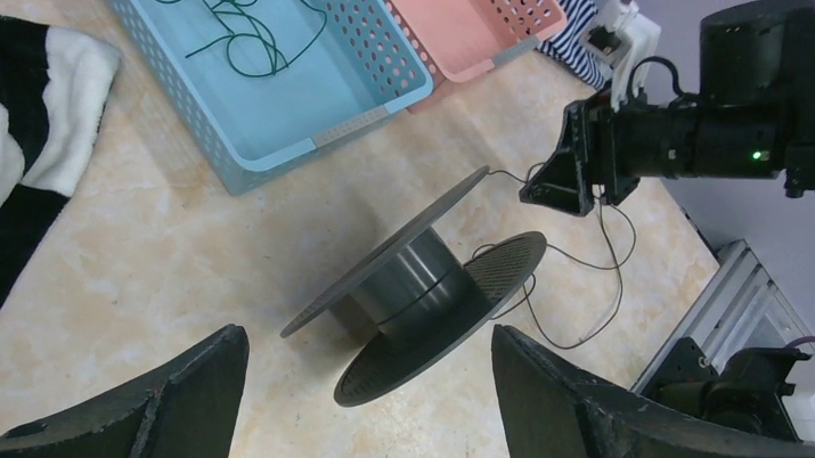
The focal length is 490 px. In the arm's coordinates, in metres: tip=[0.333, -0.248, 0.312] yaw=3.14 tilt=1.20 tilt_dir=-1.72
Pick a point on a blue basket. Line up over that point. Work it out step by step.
Blue basket: pixel (268, 121)
Where the gripper would land: (244, 391)
Offset right in the image ≈ 0.001 m
Offset up in the image ≈ 0.253 m
Image right, in the arm's axes = (cos(yaw), sin(yaw)) = (cos(3.14), sin(3.14)) = (-1.000, 0.002)
Image up, in the arm's axes = (-sin(yaw), cos(yaw)) = (-0.002, -1.000)
Move = offset right × image right + offset up × image up = 0.001 × (-1.000, 0.002) + 0.253 × (-0.002, -1.000) = (-0.002, -0.253) m
Target = tip + move = (0.333, -0.248) + (-0.002, -0.253) = (0.331, -0.501) m
Length of the move = √((-0.002)² + (-0.253)²) = 0.253 m
Lined up to begin with (within 0.02 m)? 0.253 ≥ 0.02, so no
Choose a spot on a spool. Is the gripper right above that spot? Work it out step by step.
Spool: pixel (429, 297)
Where the gripper would land: (244, 391)
Offset right in the image ≈ 0.105 m
Offset up in the image ≈ 0.058 m
Image right, in the arm's axes = (cos(yaw), sin(yaw)) = (cos(3.14), sin(3.14)) = (-1.000, 0.002)
Image up, in the arm's axes = (-sin(yaw), cos(yaw)) = (-0.002, -1.000)
Move = offset right × image right + offset up × image up = 0.105 × (-1.000, 0.002) + 0.058 × (-0.002, -1.000) = (-0.105, -0.058) m
Target = tip + move = (0.333, -0.248) + (-0.105, -0.058) = (0.228, -0.306) m
Length of the move = √((-0.105)² + (-0.058)²) = 0.120 m
Lined up (within 0.02 m)? 0.120 ≥ 0.02, so no
